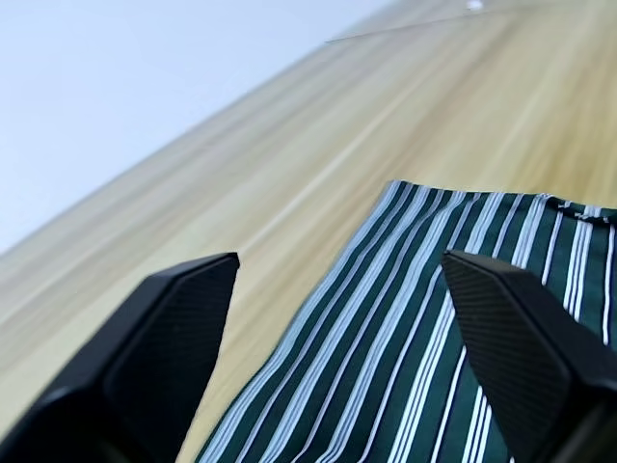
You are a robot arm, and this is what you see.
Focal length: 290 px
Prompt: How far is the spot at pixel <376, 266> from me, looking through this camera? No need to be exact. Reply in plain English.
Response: Maybe 24 cm.

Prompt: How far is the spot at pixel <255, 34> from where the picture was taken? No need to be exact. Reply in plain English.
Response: 66 cm from the camera.

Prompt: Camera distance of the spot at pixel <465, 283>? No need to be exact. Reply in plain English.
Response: The depth is 8 cm.

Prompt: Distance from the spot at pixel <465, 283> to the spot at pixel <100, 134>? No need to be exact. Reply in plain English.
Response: Approximately 67 cm.

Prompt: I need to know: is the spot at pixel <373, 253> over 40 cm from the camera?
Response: no

